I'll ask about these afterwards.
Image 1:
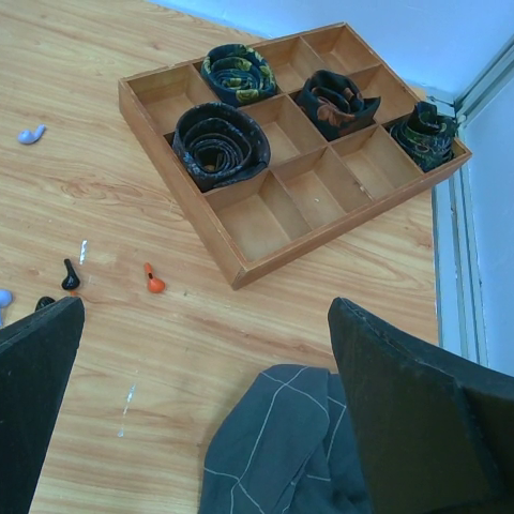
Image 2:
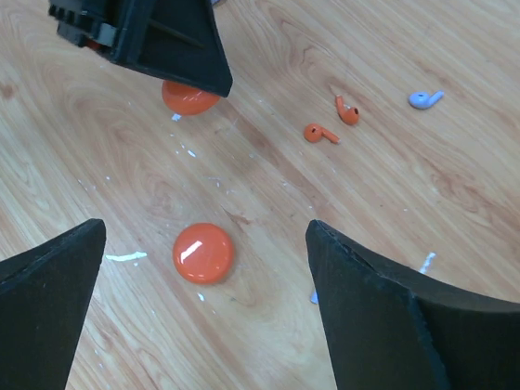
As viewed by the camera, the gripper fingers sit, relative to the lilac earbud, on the left.
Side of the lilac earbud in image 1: left.
